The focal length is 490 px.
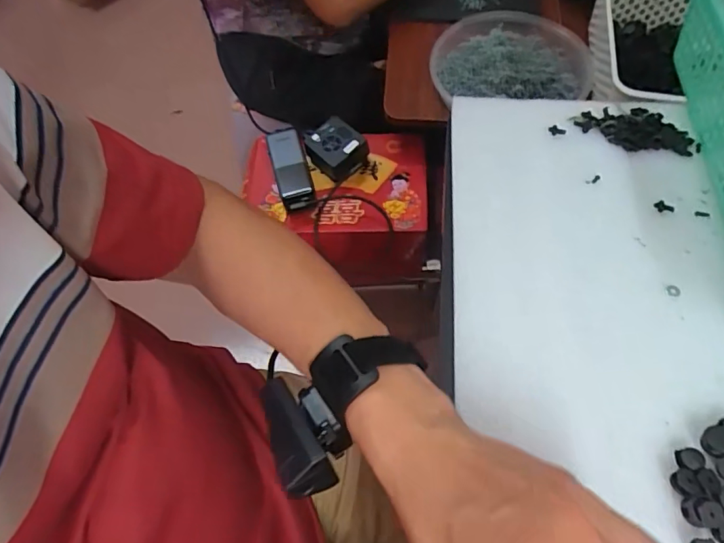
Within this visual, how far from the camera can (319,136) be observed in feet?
2.569

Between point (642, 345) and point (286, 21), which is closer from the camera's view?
point (642, 345)

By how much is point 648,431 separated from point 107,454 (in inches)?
12.60

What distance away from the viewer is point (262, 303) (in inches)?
12.22

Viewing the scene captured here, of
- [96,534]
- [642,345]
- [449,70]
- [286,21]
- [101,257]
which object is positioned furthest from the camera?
[286,21]

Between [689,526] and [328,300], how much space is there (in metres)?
0.240

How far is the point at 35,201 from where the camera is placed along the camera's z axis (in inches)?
9.87

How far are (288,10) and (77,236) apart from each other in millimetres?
762

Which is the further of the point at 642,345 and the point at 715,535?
the point at 642,345

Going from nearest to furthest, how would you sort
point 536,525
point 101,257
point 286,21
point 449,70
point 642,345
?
point 536,525, point 101,257, point 642,345, point 449,70, point 286,21

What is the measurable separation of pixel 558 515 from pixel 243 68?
96.3cm

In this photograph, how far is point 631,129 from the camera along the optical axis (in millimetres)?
419

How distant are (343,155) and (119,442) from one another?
582 millimetres

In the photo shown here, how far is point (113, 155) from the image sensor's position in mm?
312

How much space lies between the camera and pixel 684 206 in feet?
1.263

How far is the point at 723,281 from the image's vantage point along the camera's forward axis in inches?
13.82

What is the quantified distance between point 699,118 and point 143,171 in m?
0.436

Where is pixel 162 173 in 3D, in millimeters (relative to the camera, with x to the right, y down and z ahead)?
(-130, -64, 322)

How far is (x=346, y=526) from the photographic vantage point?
426 mm

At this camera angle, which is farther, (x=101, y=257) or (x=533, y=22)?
(x=533, y=22)

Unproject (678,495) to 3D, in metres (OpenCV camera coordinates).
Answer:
(0.181, 0.128, 0.283)

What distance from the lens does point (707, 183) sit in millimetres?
392

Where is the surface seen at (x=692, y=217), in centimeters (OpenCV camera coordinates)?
(25.3, -4.2, 37.9)
